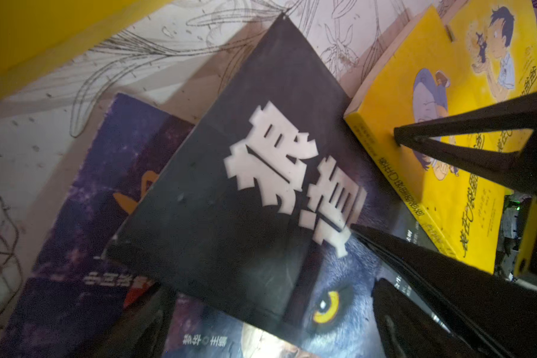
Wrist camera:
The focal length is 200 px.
The yellow book at <426, 82>, compared to the dark book at <235, 230>, appears on the right side in the image.
toward the dark book at <235, 230>, the camera-relative depth direction for the yellow book at <426, 82>: closer
Along the image's vertical axis, the dark book at <235, 230> is displaced from the yellow book at <426, 82> in this direction: down.
